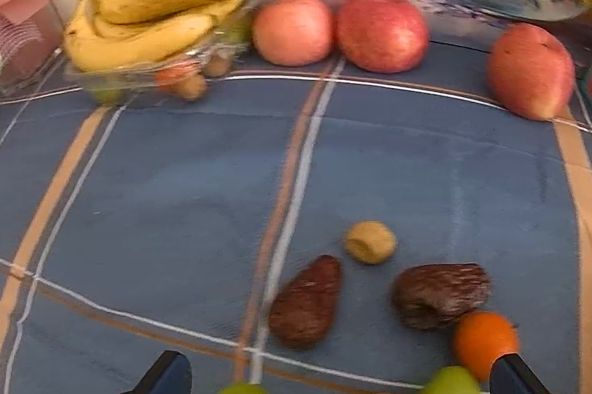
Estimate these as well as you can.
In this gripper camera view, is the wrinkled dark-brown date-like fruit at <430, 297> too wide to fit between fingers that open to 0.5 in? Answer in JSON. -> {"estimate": true}
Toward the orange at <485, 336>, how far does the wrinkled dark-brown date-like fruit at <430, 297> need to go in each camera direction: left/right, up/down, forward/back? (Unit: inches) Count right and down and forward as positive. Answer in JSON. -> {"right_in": 1.0, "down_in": 0.7, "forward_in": -0.4}
